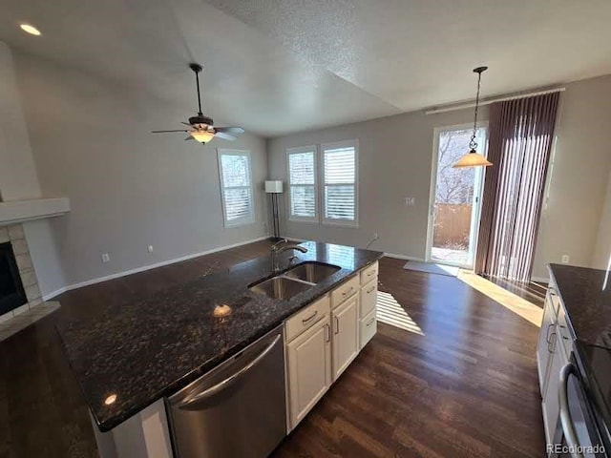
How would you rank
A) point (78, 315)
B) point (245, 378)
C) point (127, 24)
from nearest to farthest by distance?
point (245, 378) → point (127, 24) → point (78, 315)

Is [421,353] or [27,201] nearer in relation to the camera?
[421,353]

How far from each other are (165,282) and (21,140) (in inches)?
101

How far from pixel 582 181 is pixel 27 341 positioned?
672 cm

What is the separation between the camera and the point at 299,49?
2232 mm

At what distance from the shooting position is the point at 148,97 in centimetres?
426

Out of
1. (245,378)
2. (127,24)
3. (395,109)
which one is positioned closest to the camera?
(245,378)

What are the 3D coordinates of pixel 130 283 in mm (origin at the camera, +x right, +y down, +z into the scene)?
(-2801, 878, 3932)

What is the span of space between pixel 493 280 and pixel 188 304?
4.17 meters

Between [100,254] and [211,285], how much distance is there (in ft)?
11.9

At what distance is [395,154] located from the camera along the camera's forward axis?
4.58m

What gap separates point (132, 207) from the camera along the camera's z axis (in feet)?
14.0

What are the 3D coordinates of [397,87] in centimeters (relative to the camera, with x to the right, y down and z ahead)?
(118, -182, 315)

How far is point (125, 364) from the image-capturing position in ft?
3.03

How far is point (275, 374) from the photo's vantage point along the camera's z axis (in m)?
1.25

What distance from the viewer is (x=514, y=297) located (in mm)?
3139

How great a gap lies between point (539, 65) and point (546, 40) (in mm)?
635

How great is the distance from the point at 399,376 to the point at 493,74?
3.35 metres

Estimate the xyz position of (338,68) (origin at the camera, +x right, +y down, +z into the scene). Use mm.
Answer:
(351, -1715, 2621)

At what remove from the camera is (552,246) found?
3.41 m

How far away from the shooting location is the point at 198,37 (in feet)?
8.29

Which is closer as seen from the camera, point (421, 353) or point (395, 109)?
point (421, 353)
